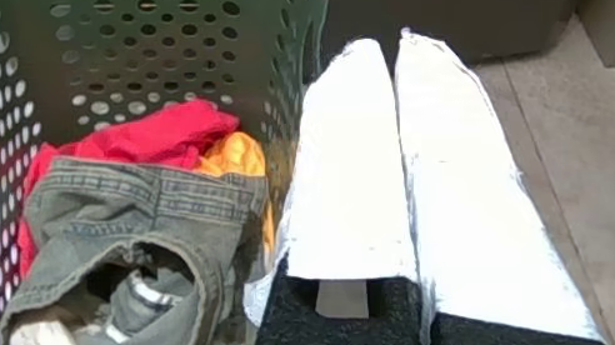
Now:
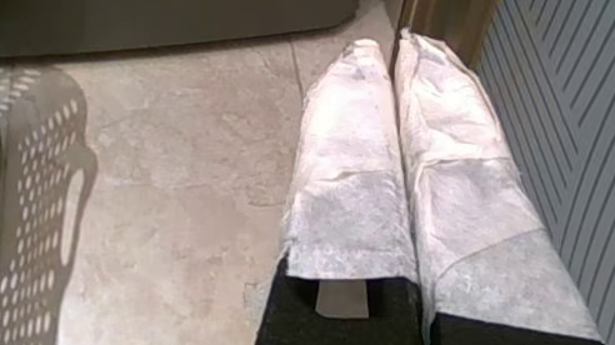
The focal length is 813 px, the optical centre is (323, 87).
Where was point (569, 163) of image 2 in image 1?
out of view
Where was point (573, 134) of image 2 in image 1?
out of view
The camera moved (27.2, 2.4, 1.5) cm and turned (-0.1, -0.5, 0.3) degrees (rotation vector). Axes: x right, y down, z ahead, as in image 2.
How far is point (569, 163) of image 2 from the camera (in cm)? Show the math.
Same point in image 1: out of view, so can't triangulate
Depth ~ 41.2 cm
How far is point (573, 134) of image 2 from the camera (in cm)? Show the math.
Same point in image 1: out of view, so can't triangulate
Depth ~ 40.5 cm
